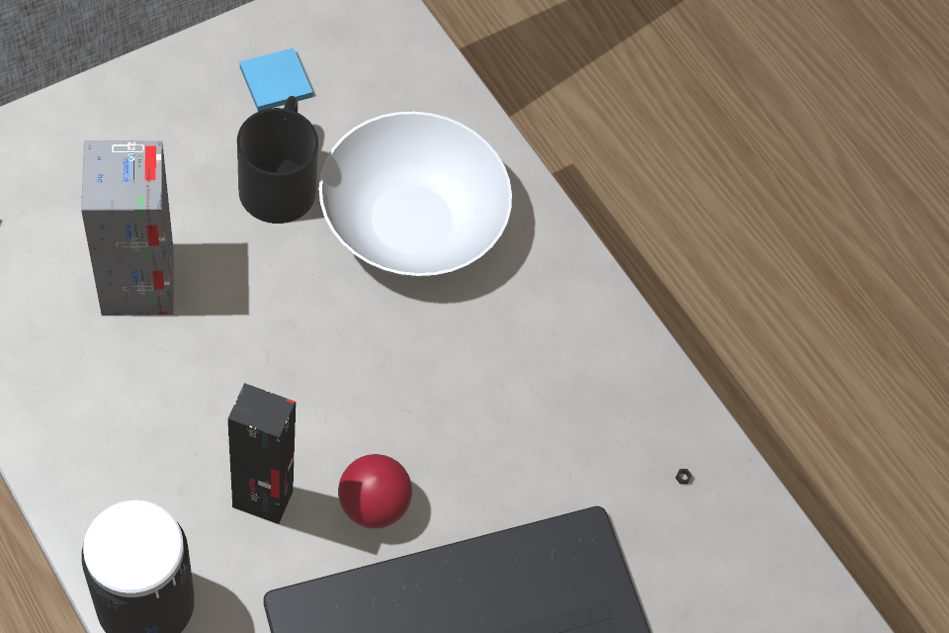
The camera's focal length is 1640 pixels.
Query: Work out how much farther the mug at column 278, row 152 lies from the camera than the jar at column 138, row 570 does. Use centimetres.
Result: 36 centimetres
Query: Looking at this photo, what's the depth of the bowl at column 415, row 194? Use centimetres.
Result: 166 centimetres
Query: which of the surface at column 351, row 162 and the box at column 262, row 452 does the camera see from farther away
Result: the surface at column 351, row 162
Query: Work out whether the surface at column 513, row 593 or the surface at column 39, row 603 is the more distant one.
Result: the surface at column 39, row 603
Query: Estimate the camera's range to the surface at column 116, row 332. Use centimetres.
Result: 155 centimetres
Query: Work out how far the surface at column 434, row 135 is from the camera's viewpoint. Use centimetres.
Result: 165 centimetres
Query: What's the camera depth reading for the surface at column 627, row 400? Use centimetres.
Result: 158 centimetres
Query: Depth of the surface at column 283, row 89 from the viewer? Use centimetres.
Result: 169 centimetres
